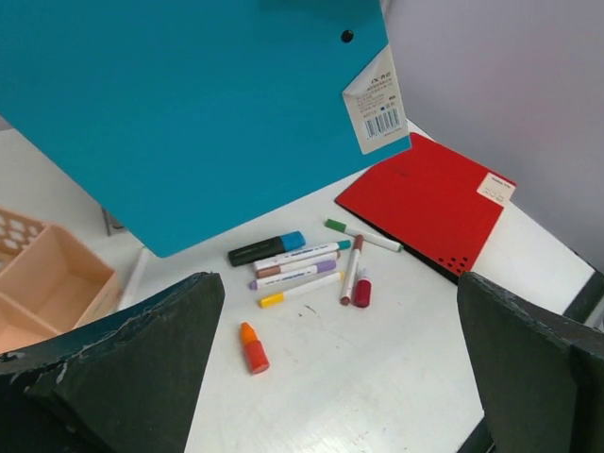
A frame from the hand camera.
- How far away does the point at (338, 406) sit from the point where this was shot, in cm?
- 45cm
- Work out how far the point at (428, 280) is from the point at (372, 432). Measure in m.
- 0.24m
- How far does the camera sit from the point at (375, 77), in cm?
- 29cm
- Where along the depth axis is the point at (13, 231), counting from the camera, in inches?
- 18in
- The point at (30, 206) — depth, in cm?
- 54cm
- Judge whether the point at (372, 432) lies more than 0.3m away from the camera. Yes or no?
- yes
